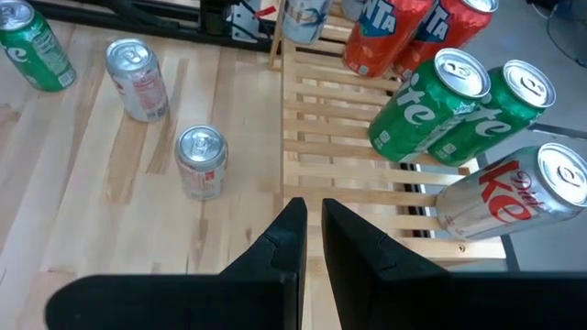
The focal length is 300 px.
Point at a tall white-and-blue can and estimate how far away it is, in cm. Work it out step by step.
Position in the image: (303, 16)
Endpoints: (282, 22), (325, 22)
Span in pixels = 325 − 282 = 43 px
Real span ≈ 5.1 cm
Distance = focal length × real span / span in pixels = 300 × 5.1 / 43 = 35.6 cm
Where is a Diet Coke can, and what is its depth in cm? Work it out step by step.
Position in the image: (525, 193)
Endpoints: (504, 158), (521, 229)
Span in pixels = √((521 − 504)² + (229 − 158)²) = 73 px
Real span ≈ 6.2 cm
Distance = focal length × real span / span in pixels = 300 × 6.2 / 73 = 25.5 cm
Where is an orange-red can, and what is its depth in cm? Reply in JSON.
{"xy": [390, 18], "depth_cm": 31.1}
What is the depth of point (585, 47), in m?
2.535
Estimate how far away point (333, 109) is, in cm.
36.4
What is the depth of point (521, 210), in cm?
23.9
